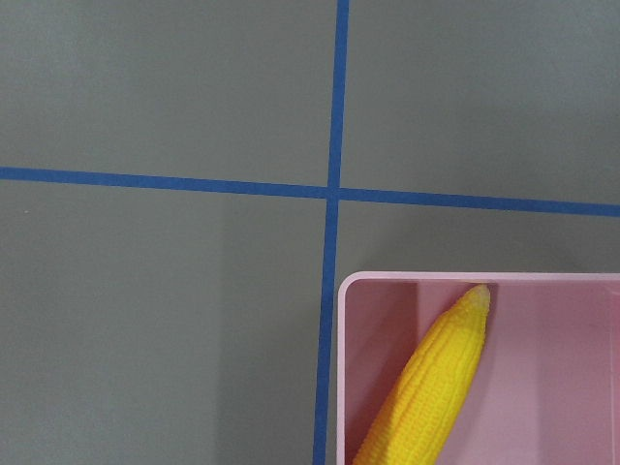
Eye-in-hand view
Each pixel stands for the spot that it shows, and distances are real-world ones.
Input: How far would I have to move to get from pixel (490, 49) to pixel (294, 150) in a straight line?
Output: 0.189 m
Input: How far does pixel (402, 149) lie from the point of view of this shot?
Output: 0.375 m
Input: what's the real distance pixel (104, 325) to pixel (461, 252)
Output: 0.294 m
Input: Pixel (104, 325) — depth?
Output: 0.358 m
